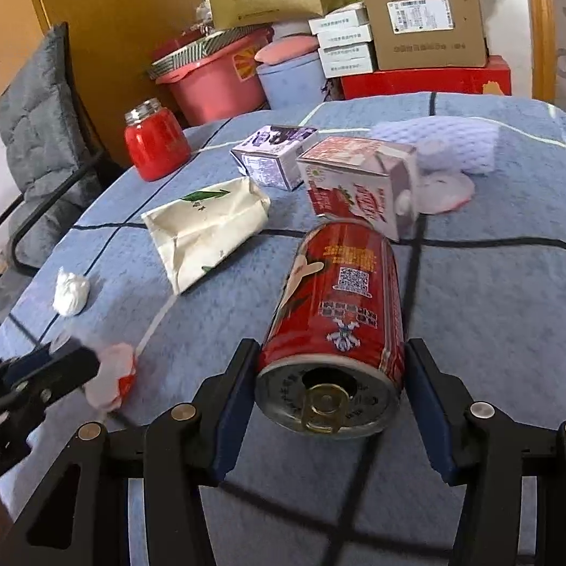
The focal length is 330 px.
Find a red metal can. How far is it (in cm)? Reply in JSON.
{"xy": [332, 350], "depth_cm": 9.5}
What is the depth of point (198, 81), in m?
0.681
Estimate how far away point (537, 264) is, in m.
0.158
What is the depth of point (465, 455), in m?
0.064
